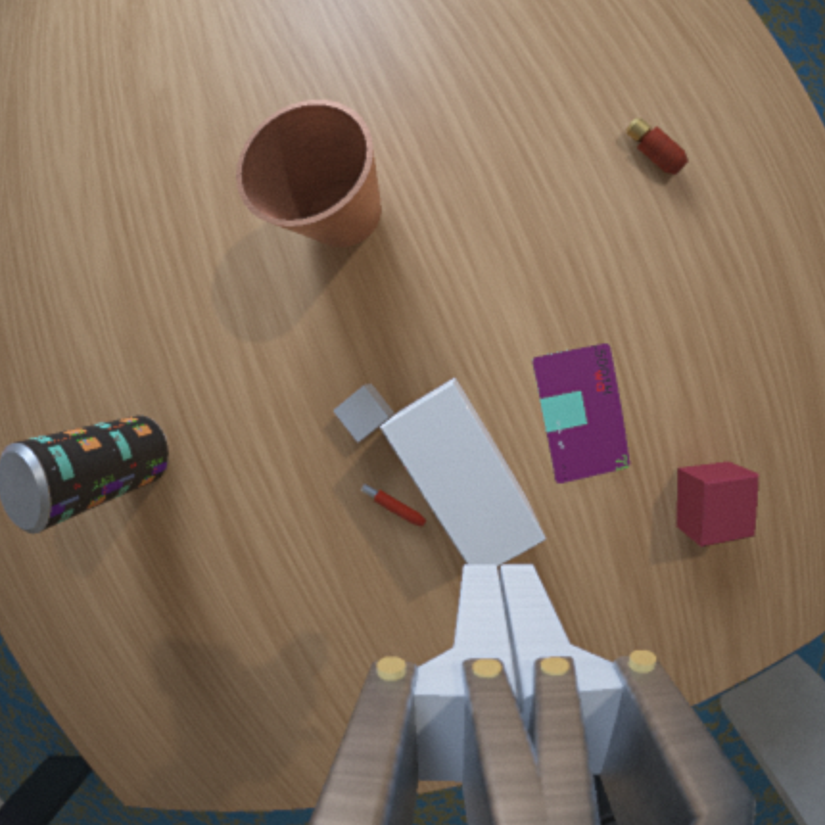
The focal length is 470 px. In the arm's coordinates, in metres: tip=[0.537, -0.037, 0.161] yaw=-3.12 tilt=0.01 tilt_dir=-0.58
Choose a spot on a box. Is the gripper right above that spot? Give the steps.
Box: at (463, 476)
Spot straight below the gripper: (481, 489)
Gap right in the image ≈ -0.009 m
Gap up in the image ≈ 0.006 m
Image right, in the arm's axes = (cos(yaw), sin(yaw)) = (cos(-3.12), sin(-3.12)) = (-1.000, -0.022)
Image up, in the arm's axes = (-sin(yaw), cos(yaw)) = (0.022, -1.000)
Move = gap right × image right + gap up × image up = -0.009 × (-1.000, -0.022) + 0.006 × (0.022, -1.000) = (0.009, -0.006) m
New position = tip + move = (0.537, -0.037) + (0.009, -0.006) = (0.546, -0.043) m
Distance to move = √(0.009² + (-0.006)²) = 0.011 m
Lined up (within 0.02 m)? 0.011 < 0.02, so yes
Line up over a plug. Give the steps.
Plug: at (394, 505)
Spot straight below the gripper: (481, 489)
Gap right in the image ≈ -0.054 m
Gap up in the image ≈ -0.032 m
Image right, in the arm's axes = (cos(yaw), sin(yaw)) = (cos(-3.12), sin(-3.12)) = (-1.000, -0.022)
Image up, in the arm's axes = (-sin(yaw), cos(yaw)) = (0.022, -1.000)
Move = gap right × image right + gap up × image up = -0.054 × (-1.000, -0.022) + (-0.032) × (0.022, -1.000) = (0.053, 0.033) m
New position = tip + move = (0.537, -0.037) + (0.053, 0.033) = (0.590, -0.004) m
Distance to move = √(0.053² + 0.033²) = 0.062 m
Lined up before the move (within 0.02 m)? 0.062 ≥ 0.02, so no
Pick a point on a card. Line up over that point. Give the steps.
Card: at (582, 413)
Spot straight below the gripper: (481, 489)
Gap right in the image ≈ 0.070 m
Gap up in the image ≈ 0.029 m
Image right, in the arm's axes = (cos(yaw), sin(yaw)) = (cos(-3.12), sin(-3.12)) = (-1.000, -0.022)
Image up, in the arm's axes = (-sin(yaw), cos(yaw)) = (0.022, -1.000)
Move = gap right × image right + gap up × image up = 0.070 × (-1.000, -0.022) + 0.029 × (0.022, -1.000) = (-0.069, -0.031) m
New position = tip + move = (0.537, -0.037) + (-0.069, -0.031) = (0.468, -0.068) m
Distance to move = √((-0.069)² + (-0.031)²) = 0.076 m
Lined up before the move (within 0.02 m)? 0.076 ≥ 0.02, so no
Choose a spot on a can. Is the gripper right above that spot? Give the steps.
Can: at (79, 471)
Spot straight below the gripper: (481, 489)
Gap right in the image ≈ -0.228 m
Gap up in the image ≈ 0.009 m
Image right, in the arm's axes = (cos(yaw), sin(yaw)) = (cos(-3.12), sin(-3.12)) = (-1.000, -0.022)
Image up, in the arm's axes = (-sin(yaw), cos(yaw)) = (0.022, -1.000)
Move = gap right × image right + gap up × image up = -0.228 × (-1.000, -0.022) + 0.009 × (0.022, -1.000) = (0.228, -0.004) m
New position = tip + move = (0.537, -0.037) + (0.228, -0.004) = (0.765, -0.041) m
Distance to move = √(0.228² + (-0.004)²) = 0.228 m
Lined up (within 0.02 m)? 0.228 ≥ 0.02, so no
